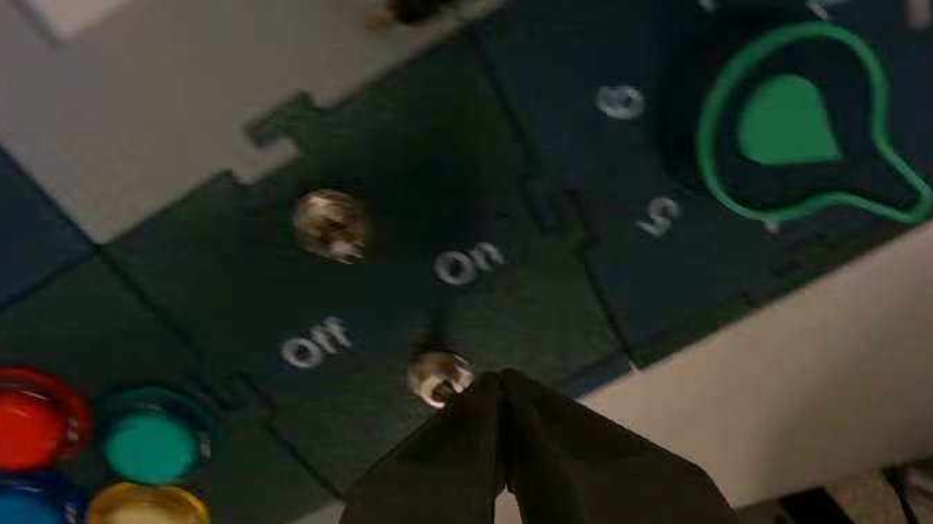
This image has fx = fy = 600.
Does the slimmer top switch at [333, 224] measure narrower than 3 cm? Answer yes or no.
Answer: yes
Going from the slimmer top switch at [333, 224] to the bottom switch at [441, 378], what are the camera-frame left/right, up/down and forward/back distances? Answer in cm.
Answer: 2.5 cm right / 4.0 cm down / 2.3 cm forward
